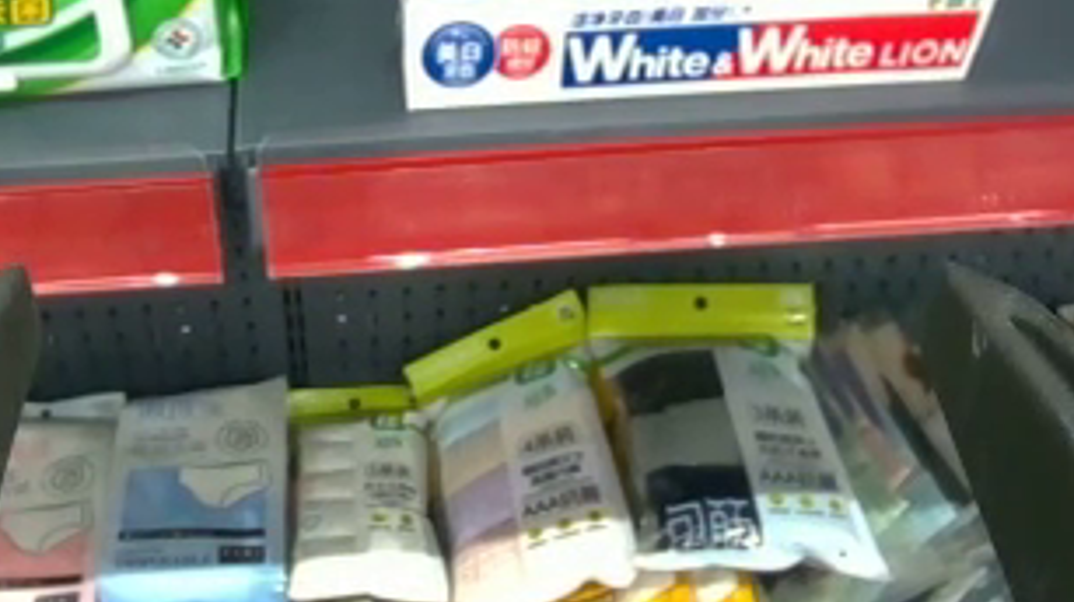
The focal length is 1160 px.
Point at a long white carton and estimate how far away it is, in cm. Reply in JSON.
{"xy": [533, 29], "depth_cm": 38.5}
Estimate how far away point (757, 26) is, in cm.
38.9
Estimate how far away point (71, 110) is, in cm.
41.8
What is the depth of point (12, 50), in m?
0.40
